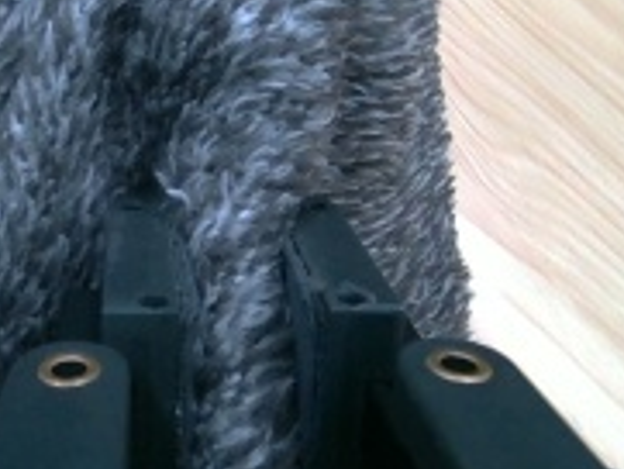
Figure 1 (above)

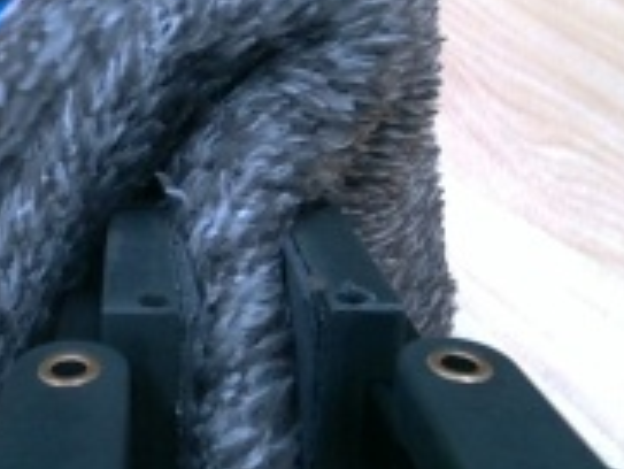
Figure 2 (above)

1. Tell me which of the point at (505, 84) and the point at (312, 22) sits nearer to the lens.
point at (312, 22)
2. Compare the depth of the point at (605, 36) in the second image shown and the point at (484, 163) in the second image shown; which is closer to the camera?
point at (484, 163) in the second image shown
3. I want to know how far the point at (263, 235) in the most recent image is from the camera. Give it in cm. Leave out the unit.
8.8
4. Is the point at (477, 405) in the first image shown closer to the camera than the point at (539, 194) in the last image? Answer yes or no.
Yes.
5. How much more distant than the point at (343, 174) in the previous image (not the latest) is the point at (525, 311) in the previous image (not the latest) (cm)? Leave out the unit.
12.2
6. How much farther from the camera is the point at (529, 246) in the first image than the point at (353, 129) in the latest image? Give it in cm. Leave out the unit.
15.3
